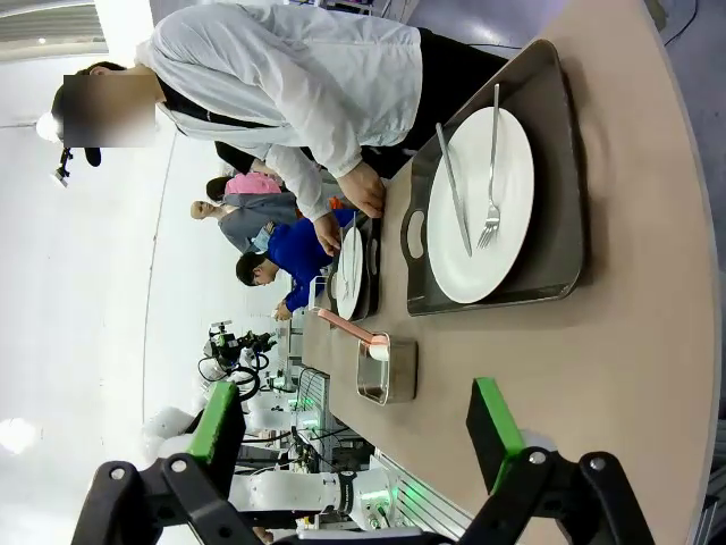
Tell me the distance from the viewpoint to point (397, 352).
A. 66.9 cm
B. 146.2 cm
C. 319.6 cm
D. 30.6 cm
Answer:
A
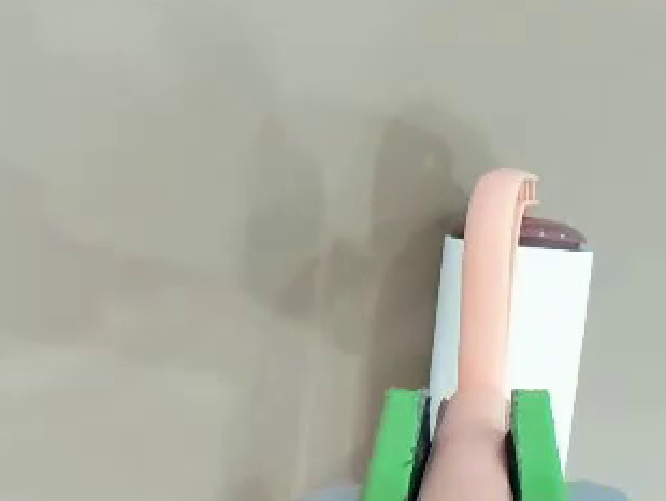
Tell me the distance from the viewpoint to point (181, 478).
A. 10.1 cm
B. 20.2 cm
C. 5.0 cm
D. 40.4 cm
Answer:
B
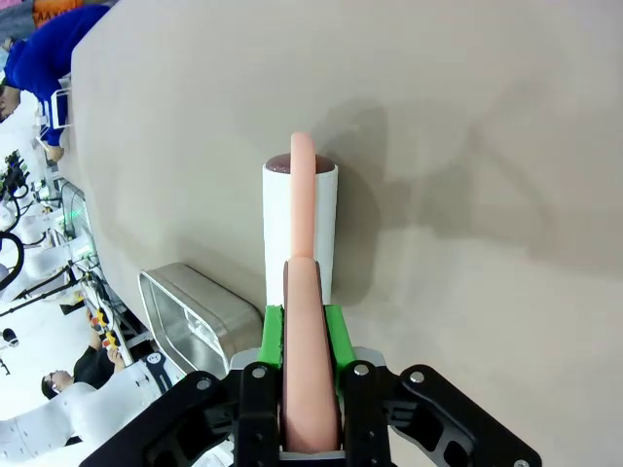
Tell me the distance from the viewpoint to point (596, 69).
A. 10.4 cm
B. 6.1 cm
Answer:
A
